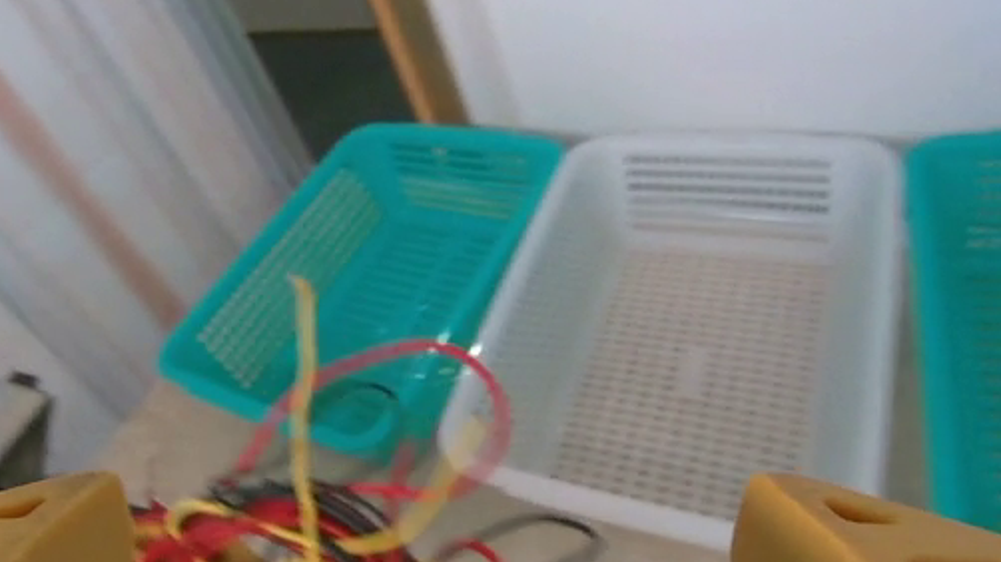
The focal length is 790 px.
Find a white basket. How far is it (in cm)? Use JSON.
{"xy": [690, 331], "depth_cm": 64.7}
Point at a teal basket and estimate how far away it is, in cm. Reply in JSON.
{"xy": [986, 192], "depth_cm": 58.5}
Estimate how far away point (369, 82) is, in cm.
260.4
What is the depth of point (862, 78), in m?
0.661
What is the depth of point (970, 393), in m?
0.538
